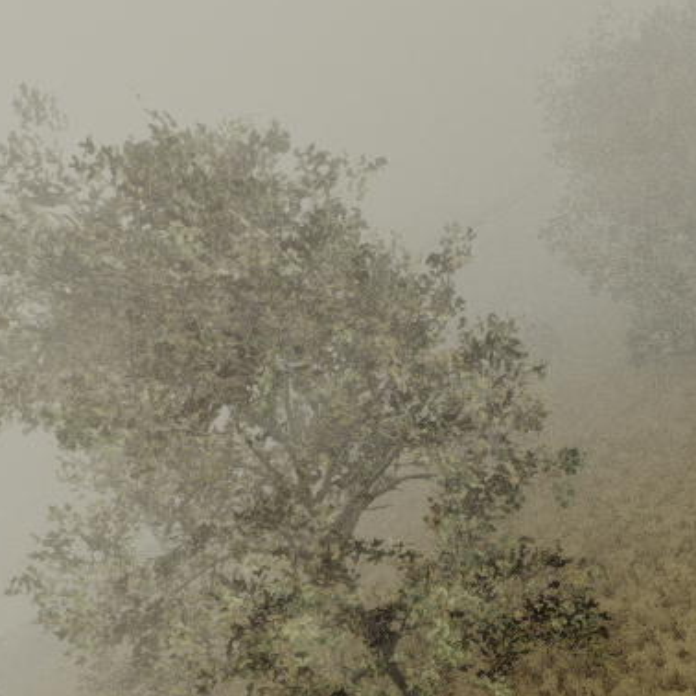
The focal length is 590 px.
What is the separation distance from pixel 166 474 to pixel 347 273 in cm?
728

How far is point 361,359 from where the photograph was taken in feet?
39.6

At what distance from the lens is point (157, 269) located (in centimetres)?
926

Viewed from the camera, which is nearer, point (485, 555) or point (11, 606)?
point (485, 555)

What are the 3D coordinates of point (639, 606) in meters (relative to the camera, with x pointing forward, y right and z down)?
(13.24, 6.82, 6.11)

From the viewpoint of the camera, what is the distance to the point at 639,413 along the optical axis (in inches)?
951

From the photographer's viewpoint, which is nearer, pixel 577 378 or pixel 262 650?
pixel 262 650

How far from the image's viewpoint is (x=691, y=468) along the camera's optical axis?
19.1m

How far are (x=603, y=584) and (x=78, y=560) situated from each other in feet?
42.6

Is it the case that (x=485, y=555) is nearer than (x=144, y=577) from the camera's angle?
No

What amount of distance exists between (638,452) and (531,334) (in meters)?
21.3

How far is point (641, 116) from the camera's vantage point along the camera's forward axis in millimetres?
25002

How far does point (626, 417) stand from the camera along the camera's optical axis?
2501 centimetres

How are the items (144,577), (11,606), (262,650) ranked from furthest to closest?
1. (11,606)
2. (144,577)
3. (262,650)

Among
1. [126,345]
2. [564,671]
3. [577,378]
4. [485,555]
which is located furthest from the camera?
[577,378]

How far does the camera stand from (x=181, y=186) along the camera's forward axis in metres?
8.26

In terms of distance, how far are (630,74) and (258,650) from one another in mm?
26508

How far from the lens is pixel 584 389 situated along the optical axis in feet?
103

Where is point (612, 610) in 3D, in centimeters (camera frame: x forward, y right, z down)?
(1354, 633, 635)

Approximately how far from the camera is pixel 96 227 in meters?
8.65

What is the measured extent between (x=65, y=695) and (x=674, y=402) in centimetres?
2845

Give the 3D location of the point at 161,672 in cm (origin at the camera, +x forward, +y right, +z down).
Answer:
(1578, -546, 948)
